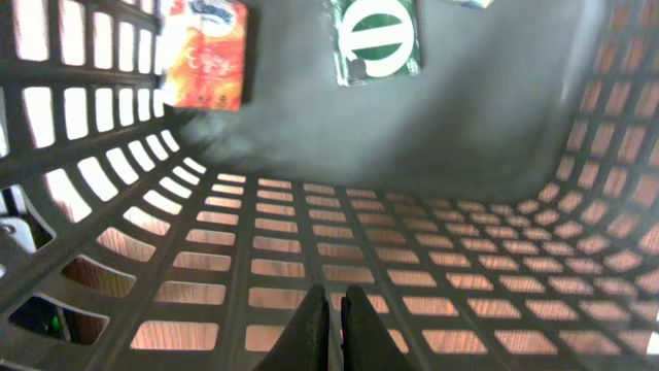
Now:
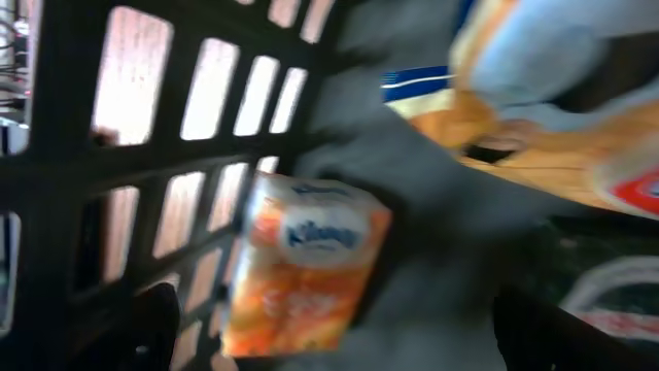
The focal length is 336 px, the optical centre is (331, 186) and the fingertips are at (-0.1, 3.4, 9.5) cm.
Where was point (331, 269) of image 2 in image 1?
[220, 38]
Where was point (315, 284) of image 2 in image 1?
[214, 48]
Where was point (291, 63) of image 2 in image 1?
out of view
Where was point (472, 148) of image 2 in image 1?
out of view
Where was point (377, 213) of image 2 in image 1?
[238, 5]
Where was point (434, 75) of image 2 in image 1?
out of view
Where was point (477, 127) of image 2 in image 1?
out of view
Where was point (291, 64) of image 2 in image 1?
out of view
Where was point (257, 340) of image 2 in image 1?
[189, 87]
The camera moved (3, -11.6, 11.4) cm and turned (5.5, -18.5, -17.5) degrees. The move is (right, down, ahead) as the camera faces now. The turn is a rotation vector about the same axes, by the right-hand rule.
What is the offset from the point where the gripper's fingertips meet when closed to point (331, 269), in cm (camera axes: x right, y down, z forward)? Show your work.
Match in image 1: (220, 38)
Lens distortion: small
With the camera's turn undone = (220, 38) rotated by (-5.5, 18.5, 17.5) degrees = (374, 70)
Disparity in y = 70 - 269 = -199 px
Pixels from centre = 70 - 186 = -116 px
Depth = (focal length * move down - pixels from centre * move ahead) / disparity = (336 * (-11.6) - (-116) * 11.4) / (-199) = (-3897.6 - (-1322.4)) / (-199) = -2575.2 / (-199) = 12.9 cm
Right of the camera = (x - centre x) * depth / focal length = (331 - 331) * 12.9 / 336 = 0.0 cm
Down from the camera = (y - centre y) * depth / focal length = (269 - 186) * 12.9 / 336 = 3.2 cm
Offset = (right, down, depth) - fingertips = (0.0, 3.2, 12.9) - (-0.1, 3.4, 9.5) = (0.1, -0.2, 3.4) cm
Would closing now pinch that exact spot? no
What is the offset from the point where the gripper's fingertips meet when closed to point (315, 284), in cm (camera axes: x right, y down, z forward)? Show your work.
Match in image 1: (214, 48)
Lens distortion: small
With the camera's turn undone = (214, 48) rotated by (-5.5, 18.5, 17.5) degrees = (365, 78)
Disparity in y = 78 - 284 = -206 px
Pixels from centre = 78 - 186 = -108 px
Depth = (focal length * move down - pixels from centre * move ahead) / disparity = (336 * (-11.6) - (-108) * 11.4) / (-206) = (-3897.6 - (-1231.2)) / (-206) = -2666.4 / (-206) = 12.9 cm
Right of the camera = (x - centre x) * depth / focal length = (315 - 331) * 12.9 / 336 = -0.6 cm
Down from the camera = (y - centre y) * depth / focal length = (284 - 186) * 12.9 / 336 = 3.8 cm
Offset = (right, down, depth) - fingertips = (-0.6, 3.8, 12.9) - (-0.1, 3.4, 9.5) = (-0.5, 0.4, 3.4) cm
Would closing now pinch that exact spot? no
